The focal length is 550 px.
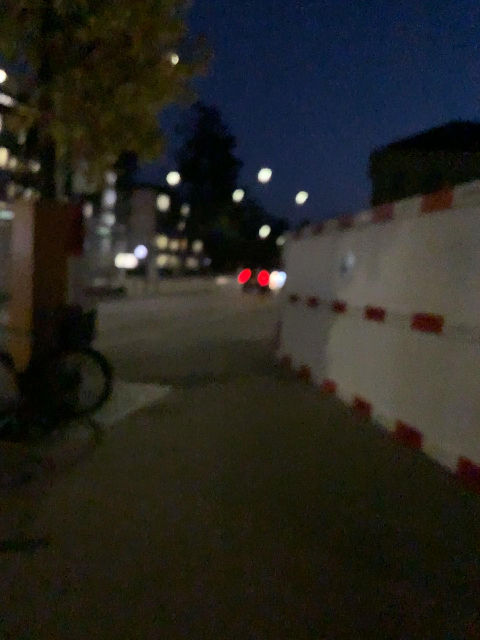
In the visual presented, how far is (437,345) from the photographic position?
4.36 meters

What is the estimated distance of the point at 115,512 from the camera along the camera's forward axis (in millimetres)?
3059

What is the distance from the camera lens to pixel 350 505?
330 centimetres

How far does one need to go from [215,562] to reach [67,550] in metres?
0.72

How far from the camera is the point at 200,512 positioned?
3.11 metres

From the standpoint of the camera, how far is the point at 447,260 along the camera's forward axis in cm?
425

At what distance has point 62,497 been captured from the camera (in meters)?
3.23

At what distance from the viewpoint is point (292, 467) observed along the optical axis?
12.8 ft

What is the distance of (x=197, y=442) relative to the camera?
4375 mm

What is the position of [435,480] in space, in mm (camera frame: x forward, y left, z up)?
(3822, -1373, -1170)

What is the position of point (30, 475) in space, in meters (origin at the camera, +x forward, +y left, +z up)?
(3.55, 1.36, -1.05)

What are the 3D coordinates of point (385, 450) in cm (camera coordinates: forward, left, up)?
(442, -118, -111)

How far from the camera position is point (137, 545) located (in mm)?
2711

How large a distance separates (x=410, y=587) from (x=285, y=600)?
59cm

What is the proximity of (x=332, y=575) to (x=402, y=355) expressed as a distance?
9.12 feet

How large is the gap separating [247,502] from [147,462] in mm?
915
